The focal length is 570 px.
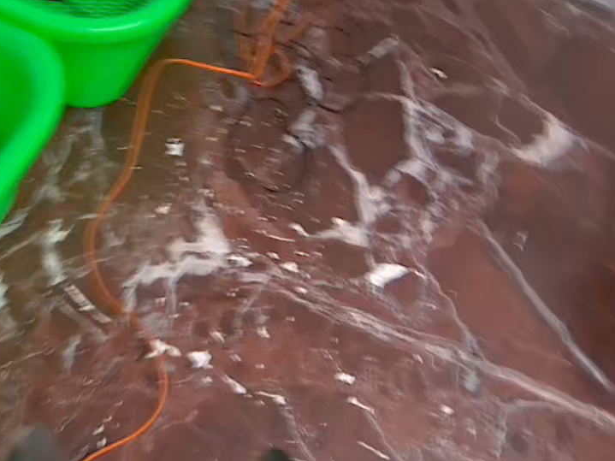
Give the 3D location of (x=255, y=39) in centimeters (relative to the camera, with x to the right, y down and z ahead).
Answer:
(-4.5, -15.4, 49.0)

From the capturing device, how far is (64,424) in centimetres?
28.8

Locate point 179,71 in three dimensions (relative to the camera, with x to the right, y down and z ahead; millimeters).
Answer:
(-102, -119, 443)

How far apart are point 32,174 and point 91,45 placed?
9.9cm

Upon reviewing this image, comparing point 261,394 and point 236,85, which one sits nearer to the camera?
point 261,394

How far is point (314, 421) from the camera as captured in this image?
33.7 centimetres

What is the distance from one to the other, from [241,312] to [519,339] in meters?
0.172

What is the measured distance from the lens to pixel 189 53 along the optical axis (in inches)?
18.02

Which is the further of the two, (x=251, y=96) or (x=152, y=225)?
(x=251, y=96)

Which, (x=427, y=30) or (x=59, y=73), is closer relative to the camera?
(x=59, y=73)

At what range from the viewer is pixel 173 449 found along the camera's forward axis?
0.992 ft

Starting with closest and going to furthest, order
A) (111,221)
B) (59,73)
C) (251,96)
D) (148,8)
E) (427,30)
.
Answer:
(59,73)
(148,8)
(111,221)
(251,96)
(427,30)

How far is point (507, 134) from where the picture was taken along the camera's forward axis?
51.2 centimetres

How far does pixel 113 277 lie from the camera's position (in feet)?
1.105

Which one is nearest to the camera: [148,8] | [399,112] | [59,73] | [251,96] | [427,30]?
[59,73]

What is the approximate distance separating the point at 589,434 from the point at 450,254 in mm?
114

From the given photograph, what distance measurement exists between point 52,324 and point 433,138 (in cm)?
31.6

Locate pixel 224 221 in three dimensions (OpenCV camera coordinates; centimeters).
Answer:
(-5.6, -0.6, 38.4)

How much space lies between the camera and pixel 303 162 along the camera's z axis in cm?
43.2

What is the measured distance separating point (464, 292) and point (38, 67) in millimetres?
294

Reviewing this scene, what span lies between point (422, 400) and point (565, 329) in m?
0.115

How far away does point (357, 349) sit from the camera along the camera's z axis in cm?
36.8

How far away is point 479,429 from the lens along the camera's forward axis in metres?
0.368
